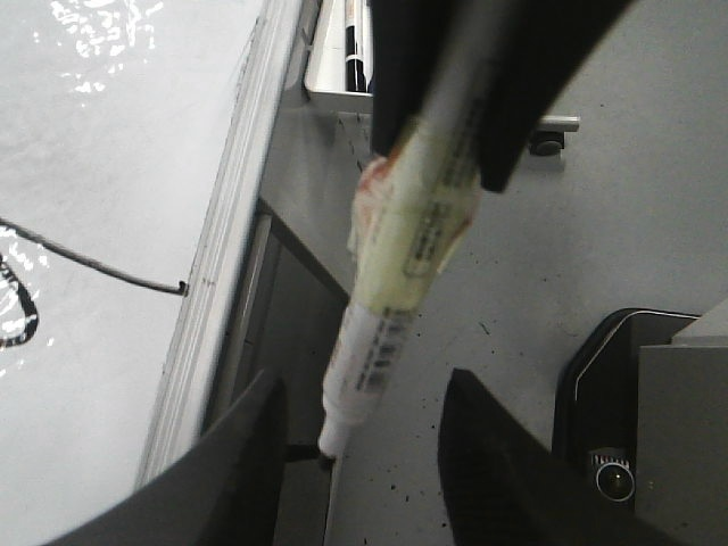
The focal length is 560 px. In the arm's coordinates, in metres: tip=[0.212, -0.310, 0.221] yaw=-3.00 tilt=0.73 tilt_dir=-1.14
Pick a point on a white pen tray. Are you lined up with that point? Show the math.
White pen tray: pixel (324, 76)
Spot straight below the gripper: (379, 415)
Gap right in the image ≈ -0.090 m
Gap up in the image ≈ 0.268 m
Image right, in the arm's axes = (cos(yaw), sin(yaw)) = (cos(-3.00), sin(-3.00)) = (-0.990, -0.141)
Image up, in the arm's axes = (-sin(yaw), cos(yaw)) = (0.141, -0.990)
Move = gap right · image right + gap up · image up = -0.090 · (-0.990, -0.141) + 0.268 · (0.141, -0.990) = (0.127, -0.253) m
Target = tip + move = (0.212, -0.310) + (0.127, -0.253) = (0.339, -0.563) m
Length of the move = √(0.127² + (-0.253)²) = 0.283 m
Lined up (within 0.02 m)? 0.283 ≥ 0.02, so no
